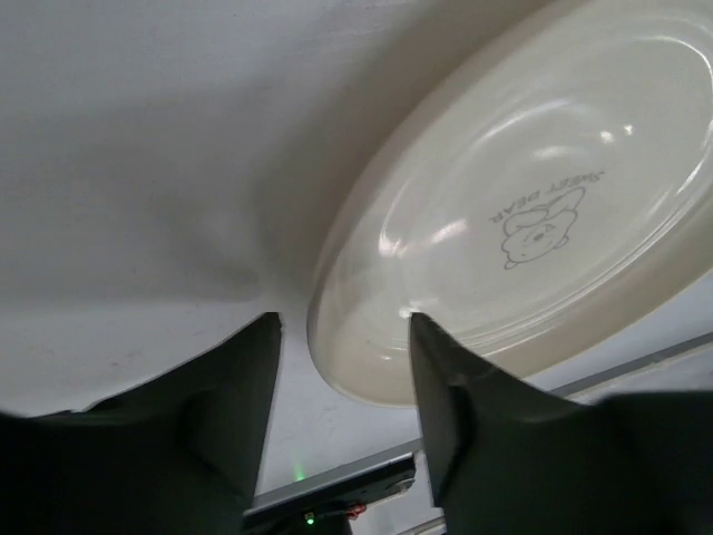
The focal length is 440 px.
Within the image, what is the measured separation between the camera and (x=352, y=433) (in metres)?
0.285

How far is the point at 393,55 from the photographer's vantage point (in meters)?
0.102

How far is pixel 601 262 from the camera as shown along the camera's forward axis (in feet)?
0.671

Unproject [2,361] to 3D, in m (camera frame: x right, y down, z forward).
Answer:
(-0.111, 0.027, 0.134)

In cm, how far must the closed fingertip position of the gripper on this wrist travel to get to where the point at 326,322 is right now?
0.6

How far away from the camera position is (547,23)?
4.24 inches

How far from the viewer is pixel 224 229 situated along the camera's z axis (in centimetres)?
12.4

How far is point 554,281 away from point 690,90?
92 mm

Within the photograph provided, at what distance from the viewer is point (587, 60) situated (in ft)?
0.379

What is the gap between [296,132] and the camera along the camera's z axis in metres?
0.109

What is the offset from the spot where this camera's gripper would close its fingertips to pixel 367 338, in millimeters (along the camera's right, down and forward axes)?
(9, 10, 25)

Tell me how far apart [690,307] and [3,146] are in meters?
0.397

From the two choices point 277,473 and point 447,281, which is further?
point 277,473

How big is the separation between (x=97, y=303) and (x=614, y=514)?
0.451ft

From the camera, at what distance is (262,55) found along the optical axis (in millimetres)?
92

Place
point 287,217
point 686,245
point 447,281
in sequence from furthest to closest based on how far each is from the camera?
point 686,245 > point 447,281 > point 287,217

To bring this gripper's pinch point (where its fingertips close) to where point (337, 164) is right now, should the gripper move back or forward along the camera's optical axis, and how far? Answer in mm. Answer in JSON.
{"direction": "back", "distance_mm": 30}

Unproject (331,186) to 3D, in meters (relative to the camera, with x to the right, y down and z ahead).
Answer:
(-0.008, -0.025, 0.125)

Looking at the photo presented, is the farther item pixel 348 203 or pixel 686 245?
pixel 686 245

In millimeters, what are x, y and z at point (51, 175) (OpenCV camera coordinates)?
(-69, -22, 96)

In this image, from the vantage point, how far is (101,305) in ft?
0.428

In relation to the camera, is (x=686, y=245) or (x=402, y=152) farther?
(x=686, y=245)

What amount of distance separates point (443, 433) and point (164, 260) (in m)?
0.091

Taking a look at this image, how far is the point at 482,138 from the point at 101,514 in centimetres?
11.9

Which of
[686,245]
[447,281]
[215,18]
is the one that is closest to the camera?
[215,18]

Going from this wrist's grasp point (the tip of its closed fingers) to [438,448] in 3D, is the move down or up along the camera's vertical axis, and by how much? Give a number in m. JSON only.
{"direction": "down", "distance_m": 0.020}

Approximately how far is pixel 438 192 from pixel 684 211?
130 mm
